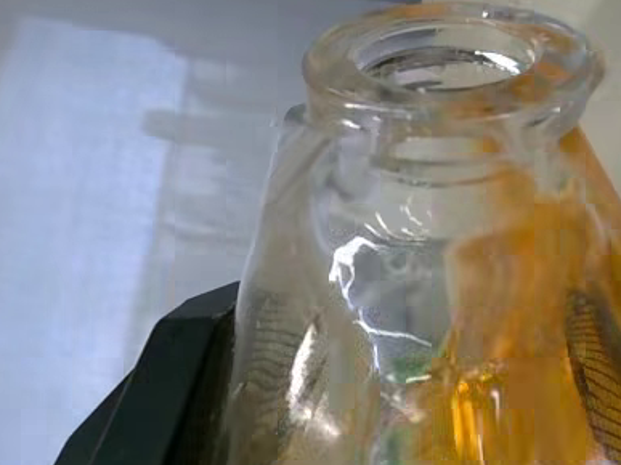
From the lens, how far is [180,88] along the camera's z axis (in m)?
0.790

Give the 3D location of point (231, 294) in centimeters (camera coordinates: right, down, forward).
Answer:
(-1.0, 0.8, 8.4)

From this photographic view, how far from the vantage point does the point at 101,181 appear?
2.435 ft

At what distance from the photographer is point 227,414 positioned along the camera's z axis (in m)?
0.071

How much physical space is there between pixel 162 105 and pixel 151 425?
75.2cm

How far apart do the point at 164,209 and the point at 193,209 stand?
0.032 metres

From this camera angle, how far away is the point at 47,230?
0.715 m

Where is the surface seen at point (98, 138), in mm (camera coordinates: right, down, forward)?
(-238, -107, 751)

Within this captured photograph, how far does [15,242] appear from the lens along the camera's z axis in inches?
27.58

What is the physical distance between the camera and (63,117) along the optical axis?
74.5 centimetres

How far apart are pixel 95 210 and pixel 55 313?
0.118m

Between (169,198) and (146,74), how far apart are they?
153mm

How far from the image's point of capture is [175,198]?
76.4cm

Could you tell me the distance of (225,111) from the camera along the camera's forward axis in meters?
0.801

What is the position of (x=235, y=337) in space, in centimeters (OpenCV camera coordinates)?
(-0.9, 1.2, 7.8)

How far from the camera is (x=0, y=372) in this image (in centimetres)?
67.1

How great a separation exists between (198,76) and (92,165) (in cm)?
16.7

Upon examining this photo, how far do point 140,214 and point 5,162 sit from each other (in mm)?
147
